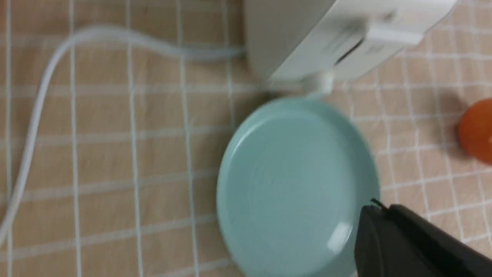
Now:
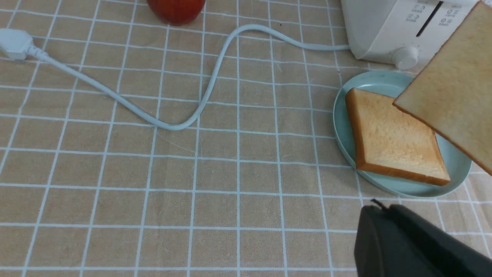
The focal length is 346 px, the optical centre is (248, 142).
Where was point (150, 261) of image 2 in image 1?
out of view
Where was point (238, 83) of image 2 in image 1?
[74, 147]
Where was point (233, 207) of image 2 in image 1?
out of view
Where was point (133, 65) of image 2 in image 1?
out of view
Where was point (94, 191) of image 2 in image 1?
out of view
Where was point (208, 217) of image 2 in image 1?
out of view
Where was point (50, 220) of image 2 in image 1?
out of view
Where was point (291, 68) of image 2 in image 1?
[161, 101]
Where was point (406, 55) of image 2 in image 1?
[320, 84]
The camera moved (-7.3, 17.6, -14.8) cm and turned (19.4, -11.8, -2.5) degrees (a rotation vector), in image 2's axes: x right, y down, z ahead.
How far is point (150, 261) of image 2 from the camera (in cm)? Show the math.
Same point in image 1: out of view, so can't triangulate
Estimated depth ~ 32.2 cm
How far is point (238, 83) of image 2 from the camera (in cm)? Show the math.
Same point in image 1: (74, 147)
Lens distortion: small
With the camera's turn undone = (74, 147) rotated by (-19.4, 11.8, 2.5) degrees = (147, 258)
Shift in y = 258 - 83 = 175 px
Pixels from centre = 258 - 142 = 116 px
Depth = (focal length * move down - pixels from centre * move ahead) / shift = (346 * 17.6 - 116 * (-14.8)) / 175 = (6089.6 - (-1716.8)) / 175 = 7806.4 / 175 = 44.6 cm
